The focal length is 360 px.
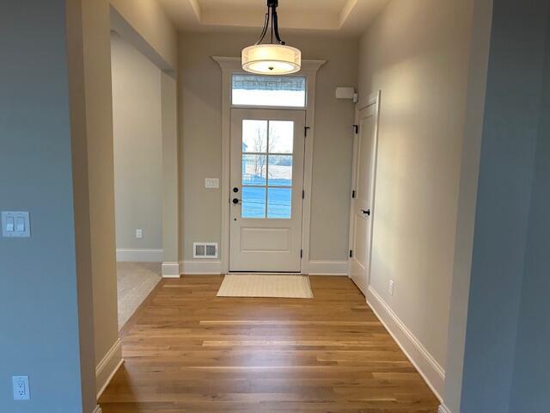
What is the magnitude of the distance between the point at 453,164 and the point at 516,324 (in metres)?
0.92

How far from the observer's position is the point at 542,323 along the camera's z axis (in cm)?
178

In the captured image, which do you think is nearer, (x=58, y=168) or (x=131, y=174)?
(x=58, y=168)

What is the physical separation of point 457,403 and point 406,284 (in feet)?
3.57

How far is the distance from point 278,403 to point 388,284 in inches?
61.8

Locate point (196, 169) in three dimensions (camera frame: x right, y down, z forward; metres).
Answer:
(-0.97, -0.46, 4.48)

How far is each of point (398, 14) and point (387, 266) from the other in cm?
221

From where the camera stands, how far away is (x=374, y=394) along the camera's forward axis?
2.28 meters

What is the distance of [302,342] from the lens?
2.93 meters

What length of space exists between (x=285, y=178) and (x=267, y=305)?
5.36ft

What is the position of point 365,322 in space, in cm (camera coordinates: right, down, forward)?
(84, 107, 335)

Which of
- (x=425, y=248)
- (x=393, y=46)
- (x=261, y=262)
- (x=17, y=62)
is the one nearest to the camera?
(x=17, y=62)

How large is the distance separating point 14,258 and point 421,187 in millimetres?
2458

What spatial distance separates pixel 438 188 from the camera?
7.70ft

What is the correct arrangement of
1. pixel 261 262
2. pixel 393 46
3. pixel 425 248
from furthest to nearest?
pixel 261 262
pixel 393 46
pixel 425 248

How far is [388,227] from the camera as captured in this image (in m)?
3.30

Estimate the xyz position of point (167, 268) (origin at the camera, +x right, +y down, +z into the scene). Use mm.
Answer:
(-1327, 756, 4461)

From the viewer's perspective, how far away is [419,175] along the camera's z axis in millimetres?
2631

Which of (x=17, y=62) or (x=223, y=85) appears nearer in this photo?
(x=17, y=62)

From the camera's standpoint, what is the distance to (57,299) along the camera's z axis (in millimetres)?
1670

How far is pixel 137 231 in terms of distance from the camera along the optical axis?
16.6 ft

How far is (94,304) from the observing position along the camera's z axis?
7.10 ft

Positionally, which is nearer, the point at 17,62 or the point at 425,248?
the point at 17,62
